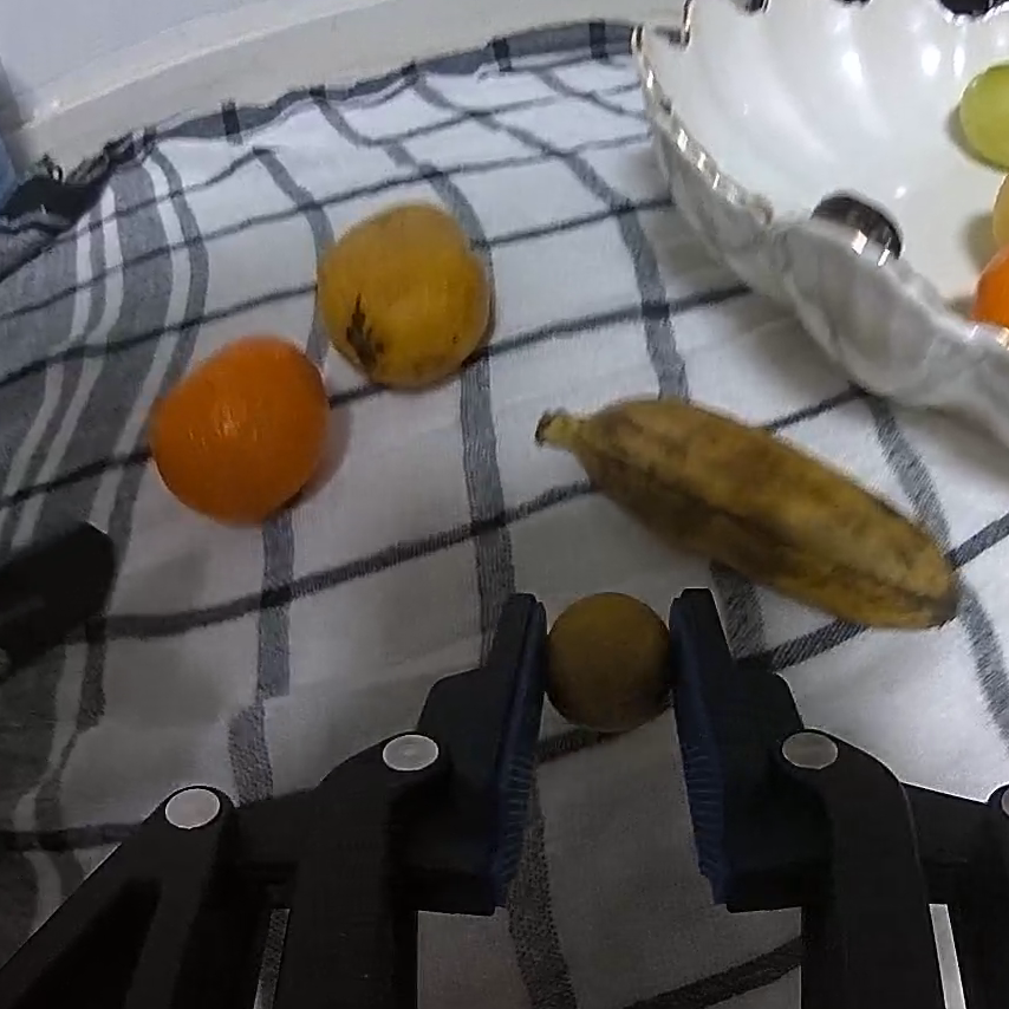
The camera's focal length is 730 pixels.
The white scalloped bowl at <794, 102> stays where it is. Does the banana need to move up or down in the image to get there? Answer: up
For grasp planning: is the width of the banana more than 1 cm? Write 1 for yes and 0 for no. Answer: 1
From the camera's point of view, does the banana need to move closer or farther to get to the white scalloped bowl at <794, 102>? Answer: farther
